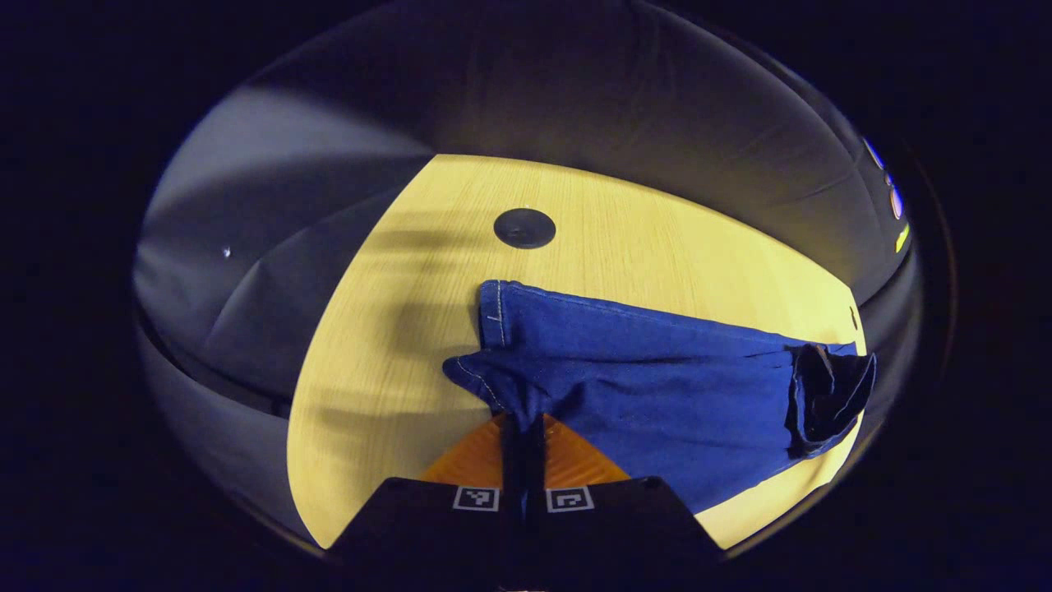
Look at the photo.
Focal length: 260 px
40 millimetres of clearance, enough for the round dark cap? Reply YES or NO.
NO
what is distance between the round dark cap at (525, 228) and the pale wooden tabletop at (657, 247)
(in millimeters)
about 133 millimetres
